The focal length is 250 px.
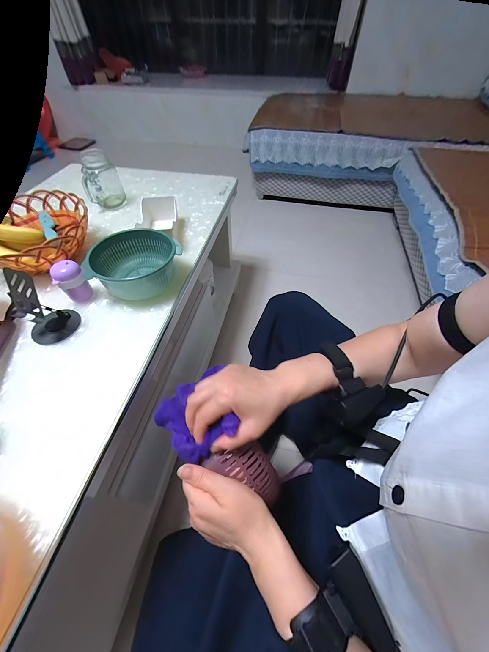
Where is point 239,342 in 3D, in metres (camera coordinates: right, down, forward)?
(-0.026, 0.082, 1.218)

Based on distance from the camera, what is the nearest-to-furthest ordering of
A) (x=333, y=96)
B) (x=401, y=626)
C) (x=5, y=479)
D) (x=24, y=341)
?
(x=401, y=626), (x=5, y=479), (x=24, y=341), (x=333, y=96)

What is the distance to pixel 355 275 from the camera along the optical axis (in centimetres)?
134.9

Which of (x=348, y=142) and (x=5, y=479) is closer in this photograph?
(x=5, y=479)

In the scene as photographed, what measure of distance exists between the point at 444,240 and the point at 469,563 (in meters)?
0.889

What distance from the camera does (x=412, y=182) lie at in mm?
1006

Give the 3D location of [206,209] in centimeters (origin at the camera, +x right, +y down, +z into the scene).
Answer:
(-11.1, -34.2, 73.0)

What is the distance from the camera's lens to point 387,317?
1182 millimetres

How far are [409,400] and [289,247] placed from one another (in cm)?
130.1

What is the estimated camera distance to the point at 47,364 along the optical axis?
41.9cm

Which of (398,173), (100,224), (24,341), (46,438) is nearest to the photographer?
(46,438)

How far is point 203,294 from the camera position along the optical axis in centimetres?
78.5

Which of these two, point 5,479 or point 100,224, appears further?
point 100,224

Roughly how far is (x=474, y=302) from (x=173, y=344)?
56.3 cm

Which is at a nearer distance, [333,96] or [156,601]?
[156,601]

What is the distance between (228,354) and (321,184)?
3.761ft

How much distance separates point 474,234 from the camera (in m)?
0.718

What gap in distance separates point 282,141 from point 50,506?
169.6cm

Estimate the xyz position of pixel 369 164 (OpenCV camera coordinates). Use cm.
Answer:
(65.2, -84.1, 129.4)

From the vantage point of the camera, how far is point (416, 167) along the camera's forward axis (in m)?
1.068

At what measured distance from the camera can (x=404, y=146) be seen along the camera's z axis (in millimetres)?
1155

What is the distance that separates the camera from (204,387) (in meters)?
0.308

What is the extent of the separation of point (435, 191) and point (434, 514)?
1061 mm
